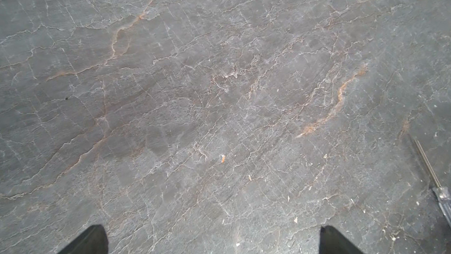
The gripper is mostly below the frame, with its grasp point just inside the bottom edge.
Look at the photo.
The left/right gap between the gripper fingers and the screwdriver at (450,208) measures 338 mm to the right.
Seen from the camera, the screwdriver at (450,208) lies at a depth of 299 mm.
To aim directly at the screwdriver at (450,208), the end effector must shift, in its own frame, down.
